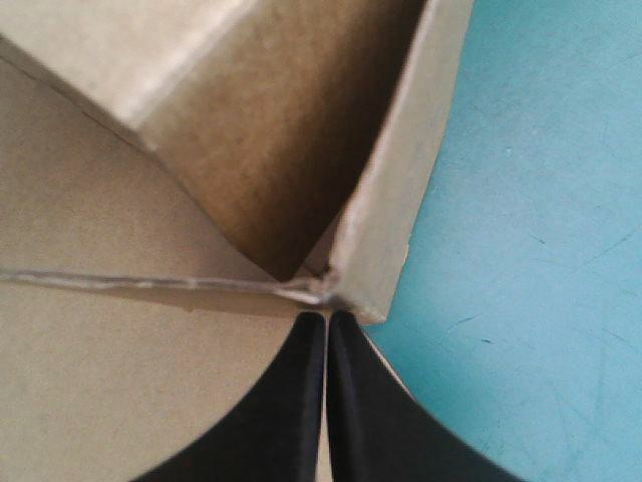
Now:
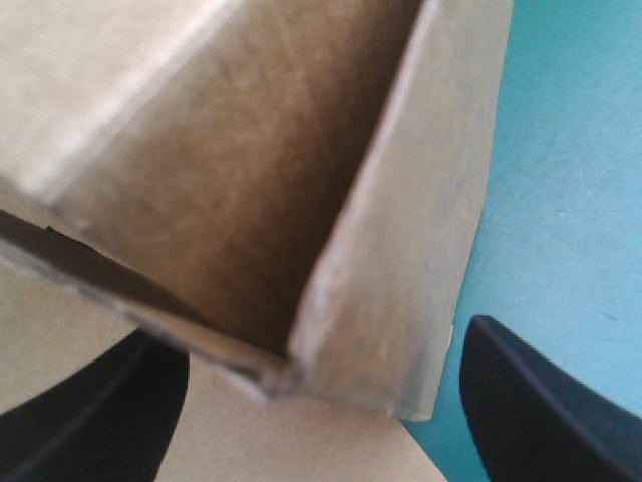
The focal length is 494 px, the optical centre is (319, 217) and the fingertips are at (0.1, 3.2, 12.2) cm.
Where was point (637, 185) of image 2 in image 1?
[575, 128]
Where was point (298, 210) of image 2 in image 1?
[295, 150]
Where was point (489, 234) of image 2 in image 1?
[444, 164]
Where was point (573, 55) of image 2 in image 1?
[532, 6]
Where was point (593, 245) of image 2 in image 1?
[532, 179]
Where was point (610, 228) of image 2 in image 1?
[548, 165]
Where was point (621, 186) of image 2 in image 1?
[561, 128]
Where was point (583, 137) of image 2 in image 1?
[534, 81]
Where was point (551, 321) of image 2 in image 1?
[489, 242]
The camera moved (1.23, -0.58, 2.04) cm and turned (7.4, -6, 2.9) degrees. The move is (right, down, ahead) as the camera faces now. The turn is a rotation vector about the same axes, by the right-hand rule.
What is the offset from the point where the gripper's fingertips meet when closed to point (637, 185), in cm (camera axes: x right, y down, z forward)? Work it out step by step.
Match in image 1: (575, 128)
Lens distortion: small, but the shift is too small to rely on once the turn is undone
Depth by eye ≈ 22.2 cm
Right of the camera ≈ 14.1 cm
Down from the camera ≈ -1.4 cm
From the fingertips = (right, down, depth) - fingertips = (14.1, -1.4, 22.2) - (0.1, 3.2, 12.2) = (14.0, -4.6, 10.0) cm
Between the fingers? no
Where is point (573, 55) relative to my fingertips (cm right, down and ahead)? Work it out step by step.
Match in image 1: (532, 6)
Lens distortion: small
Without the rotation = (532, 6) rotated by (-7.4, 6, -2.9) degrees = (575, 58)
Parallax in y = 58 - 55 = 3 px, too small to triangulate
Depth by eye ≈ 24.9 cm
Right of the camera ≈ 12.6 cm
Down from the camera ≈ -8.1 cm
From the fingertips = (right, down, depth) - fingertips = (12.6, -8.1, 24.9) - (0.1, 3.2, 12.2) = (12.5, -11.3, 12.7) cm
Between the fingers? no
